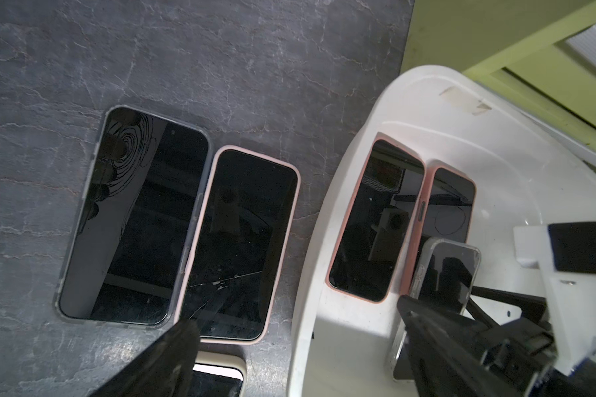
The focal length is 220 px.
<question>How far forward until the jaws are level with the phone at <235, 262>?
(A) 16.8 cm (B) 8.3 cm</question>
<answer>B</answer>
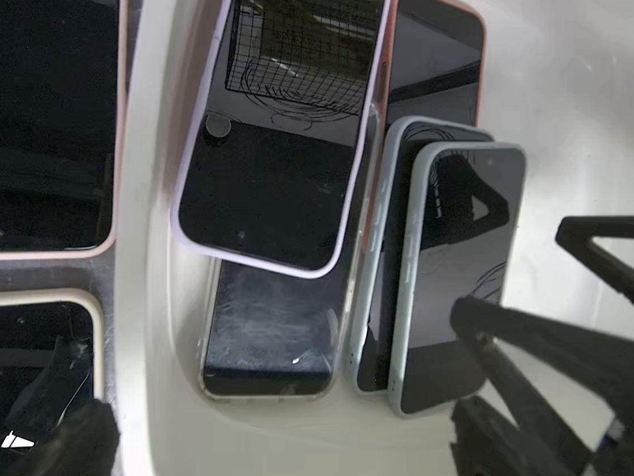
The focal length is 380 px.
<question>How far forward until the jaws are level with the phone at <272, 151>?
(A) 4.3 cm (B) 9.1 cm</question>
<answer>B</answer>
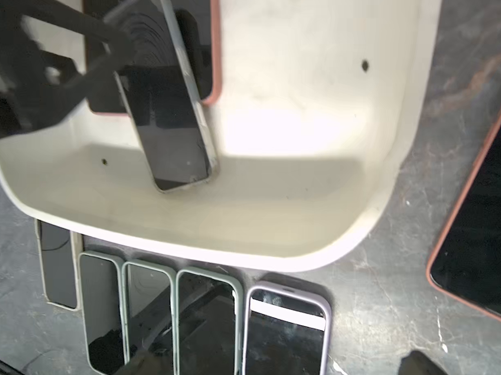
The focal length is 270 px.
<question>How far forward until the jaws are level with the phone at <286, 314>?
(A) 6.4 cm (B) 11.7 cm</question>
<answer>B</answer>
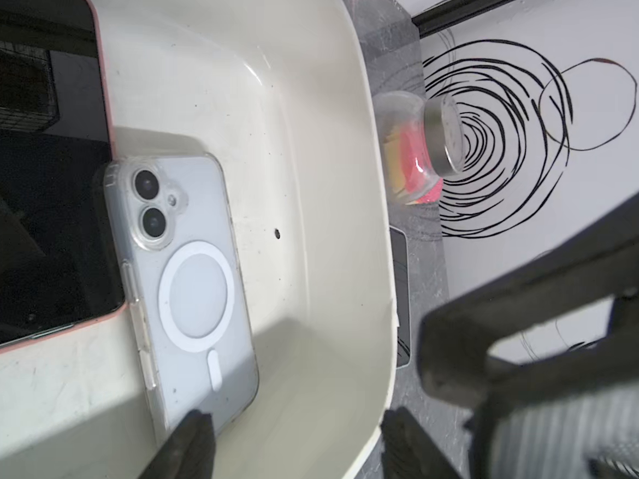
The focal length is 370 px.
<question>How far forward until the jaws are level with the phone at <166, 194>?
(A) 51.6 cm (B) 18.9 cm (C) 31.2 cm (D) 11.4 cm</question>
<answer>D</answer>
